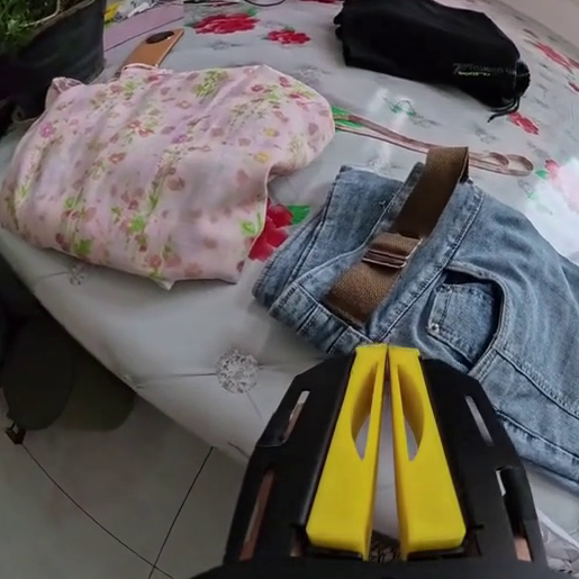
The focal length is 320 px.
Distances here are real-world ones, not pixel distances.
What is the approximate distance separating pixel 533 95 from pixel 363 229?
106.8 centimetres

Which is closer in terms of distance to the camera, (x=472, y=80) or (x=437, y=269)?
(x=437, y=269)

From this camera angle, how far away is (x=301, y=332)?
1.123 feet

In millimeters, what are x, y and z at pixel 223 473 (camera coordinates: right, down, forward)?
(-359, 823, 1344)

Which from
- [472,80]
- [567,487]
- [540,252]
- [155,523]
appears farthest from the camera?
[155,523]

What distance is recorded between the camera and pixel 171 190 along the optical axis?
387 mm

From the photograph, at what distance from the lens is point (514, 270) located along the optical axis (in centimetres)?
35.3

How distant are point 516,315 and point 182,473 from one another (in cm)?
154.7

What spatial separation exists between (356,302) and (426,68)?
74.8 cm

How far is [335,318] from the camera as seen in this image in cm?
33.5

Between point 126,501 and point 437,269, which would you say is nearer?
point 437,269

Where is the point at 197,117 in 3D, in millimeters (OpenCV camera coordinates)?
(-150, -254, 452)

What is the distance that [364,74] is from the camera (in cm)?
70.3

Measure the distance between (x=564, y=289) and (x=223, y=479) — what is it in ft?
4.96

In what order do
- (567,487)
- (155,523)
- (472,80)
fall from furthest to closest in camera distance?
(155,523) → (472,80) → (567,487)

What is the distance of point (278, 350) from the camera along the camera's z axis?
0.38 metres

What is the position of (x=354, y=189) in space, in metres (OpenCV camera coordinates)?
(0.086, -0.144, 0.444)

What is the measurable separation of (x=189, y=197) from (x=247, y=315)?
6.24 inches

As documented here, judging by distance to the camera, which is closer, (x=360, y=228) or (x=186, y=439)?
(x=360, y=228)

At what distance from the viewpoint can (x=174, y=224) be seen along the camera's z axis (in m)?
0.38

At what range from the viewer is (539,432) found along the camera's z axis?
0.29 metres

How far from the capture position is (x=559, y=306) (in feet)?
1.18

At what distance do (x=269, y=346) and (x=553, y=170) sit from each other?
82.8 centimetres
